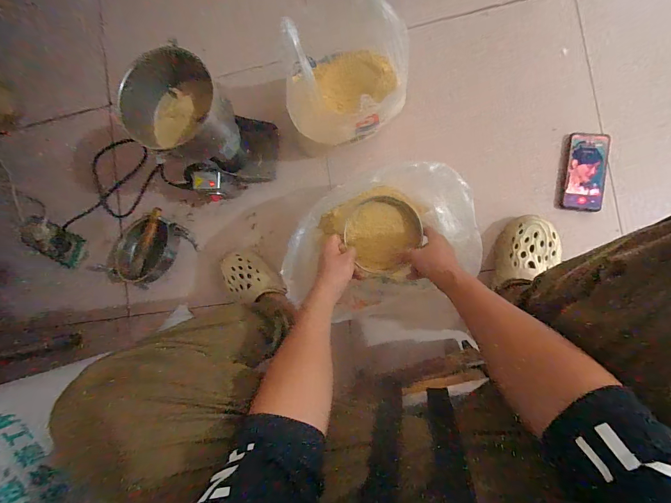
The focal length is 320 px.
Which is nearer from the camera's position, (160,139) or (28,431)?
(28,431)

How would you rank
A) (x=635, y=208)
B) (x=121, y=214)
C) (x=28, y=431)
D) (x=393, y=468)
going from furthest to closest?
(x=121, y=214)
(x=635, y=208)
(x=28, y=431)
(x=393, y=468)

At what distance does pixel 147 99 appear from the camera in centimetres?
56.6

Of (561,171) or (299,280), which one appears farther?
(561,171)

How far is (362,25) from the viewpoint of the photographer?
2.904ft

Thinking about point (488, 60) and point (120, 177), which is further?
point (120, 177)

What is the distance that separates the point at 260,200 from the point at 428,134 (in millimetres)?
507

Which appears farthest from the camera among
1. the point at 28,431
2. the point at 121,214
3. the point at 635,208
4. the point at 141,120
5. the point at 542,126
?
the point at 121,214

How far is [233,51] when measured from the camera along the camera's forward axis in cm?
81.5

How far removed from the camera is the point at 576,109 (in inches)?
28.05

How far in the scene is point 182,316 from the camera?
78.8 cm

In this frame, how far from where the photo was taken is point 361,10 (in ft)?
2.82

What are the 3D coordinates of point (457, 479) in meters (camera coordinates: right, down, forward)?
(0.129, 0.242, 0.337)

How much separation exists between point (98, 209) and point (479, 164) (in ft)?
3.42

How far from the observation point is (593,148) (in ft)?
2.22

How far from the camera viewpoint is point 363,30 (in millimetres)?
891

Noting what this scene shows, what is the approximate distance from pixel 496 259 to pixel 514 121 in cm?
37.7

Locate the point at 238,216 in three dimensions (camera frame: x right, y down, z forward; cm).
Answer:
(-24.3, -8.8, 79.6)

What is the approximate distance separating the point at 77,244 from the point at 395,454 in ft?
2.98

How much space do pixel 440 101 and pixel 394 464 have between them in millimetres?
867

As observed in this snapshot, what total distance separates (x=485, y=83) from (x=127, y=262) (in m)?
1.03

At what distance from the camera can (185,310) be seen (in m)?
0.80

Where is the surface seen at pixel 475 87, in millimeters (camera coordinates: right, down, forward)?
(364, -428, 829)
